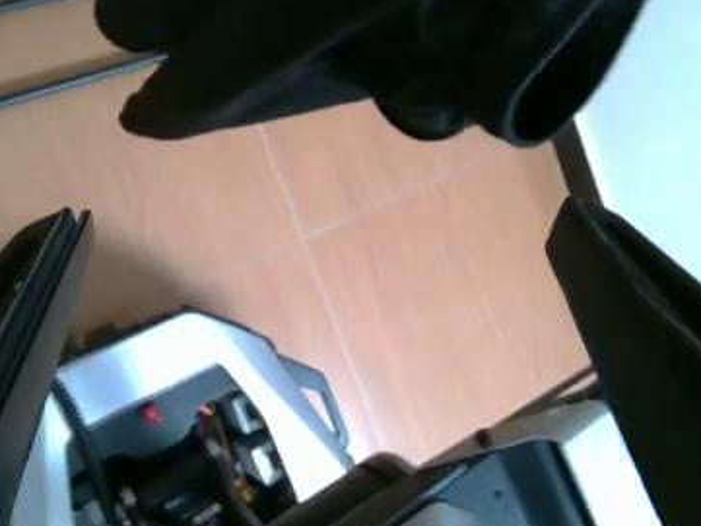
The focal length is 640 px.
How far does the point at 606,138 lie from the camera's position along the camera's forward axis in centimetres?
175.4

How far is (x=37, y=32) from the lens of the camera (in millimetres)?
1113

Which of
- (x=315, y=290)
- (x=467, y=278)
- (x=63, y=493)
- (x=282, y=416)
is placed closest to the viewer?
(x=63, y=493)

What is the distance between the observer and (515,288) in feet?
5.54

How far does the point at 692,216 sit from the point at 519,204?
410mm

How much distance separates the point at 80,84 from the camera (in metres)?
1.15

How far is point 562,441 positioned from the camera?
43.6 cm

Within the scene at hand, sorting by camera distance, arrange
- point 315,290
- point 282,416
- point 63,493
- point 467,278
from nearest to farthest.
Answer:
point 63,493
point 282,416
point 315,290
point 467,278

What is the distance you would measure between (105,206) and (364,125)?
626 millimetres

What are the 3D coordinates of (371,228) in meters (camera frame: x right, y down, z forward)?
(0.043, -0.083, 1.476)

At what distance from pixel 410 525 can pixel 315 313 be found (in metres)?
1.00

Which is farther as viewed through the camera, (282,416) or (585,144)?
(585,144)

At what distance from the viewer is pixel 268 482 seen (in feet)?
3.42

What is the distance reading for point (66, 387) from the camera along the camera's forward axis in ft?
2.85

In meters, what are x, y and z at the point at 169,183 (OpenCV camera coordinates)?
(-0.360, -0.160, 1.233)

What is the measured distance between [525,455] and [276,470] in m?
0.68

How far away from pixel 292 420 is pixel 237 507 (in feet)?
0.53

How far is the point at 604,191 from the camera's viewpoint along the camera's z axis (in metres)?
1.84

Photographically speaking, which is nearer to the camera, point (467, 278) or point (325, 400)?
point (325, 400)

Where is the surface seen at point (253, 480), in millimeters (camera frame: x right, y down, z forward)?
(-163, 359, 1050)

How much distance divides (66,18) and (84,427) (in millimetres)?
768

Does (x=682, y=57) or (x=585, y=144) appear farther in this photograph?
(x=585, y=144)

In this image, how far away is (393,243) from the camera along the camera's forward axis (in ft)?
4.93
